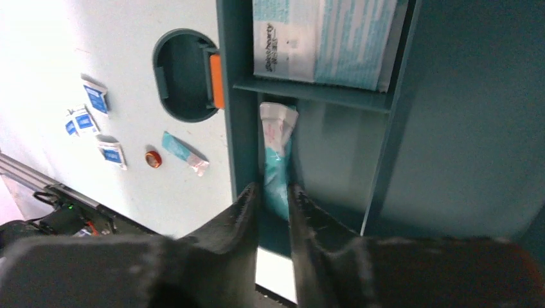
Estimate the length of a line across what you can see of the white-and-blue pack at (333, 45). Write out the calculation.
True span: about 5.9 cm
Edge pixels: (254, 45), (387, 45)
Span in the image = 387 - 254 = 133 px
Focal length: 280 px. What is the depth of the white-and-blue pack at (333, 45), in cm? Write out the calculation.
Depth = focal length * true span / span in the image = 280 * 5.9 / 133 = 12.4 cm
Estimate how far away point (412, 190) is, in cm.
14.7
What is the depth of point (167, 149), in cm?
37.7
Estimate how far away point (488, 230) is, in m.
0.140
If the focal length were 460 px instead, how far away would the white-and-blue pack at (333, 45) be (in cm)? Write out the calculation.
Depth = focal length * true span / span in the image = 460 * 5.9 / 133 = 20.4 cm
